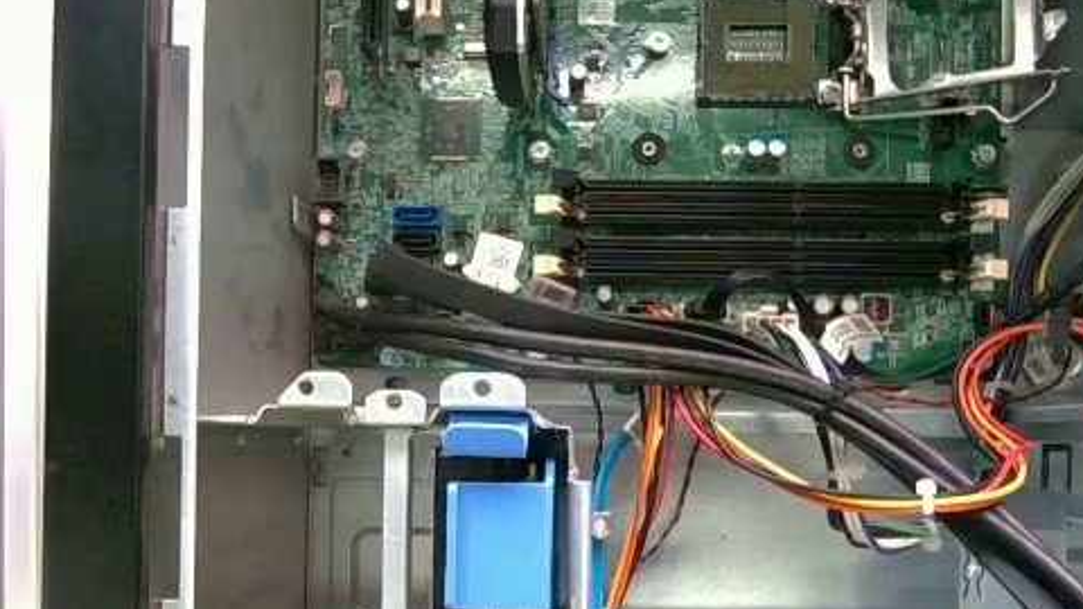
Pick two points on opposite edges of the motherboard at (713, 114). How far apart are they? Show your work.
Physical span ≈ 24.7 cm
Opposite edges: (318, 93), (1001, 130)
Span in pixels = √((1001 − 318)² + (130 − 93)²) = 684 px
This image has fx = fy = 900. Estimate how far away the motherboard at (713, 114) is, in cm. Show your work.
Depth = focal length × physical span / span in pixels = 900 × 24.7 / 684 = 32.5 cm
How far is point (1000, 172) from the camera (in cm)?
32.1
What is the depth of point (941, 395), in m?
0.32
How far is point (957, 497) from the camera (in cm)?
23.2
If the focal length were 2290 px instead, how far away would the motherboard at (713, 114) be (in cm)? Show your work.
Depth = focal length × physical span / span in pixels = 2290 × 24.7 / 684 = 82.7 cm
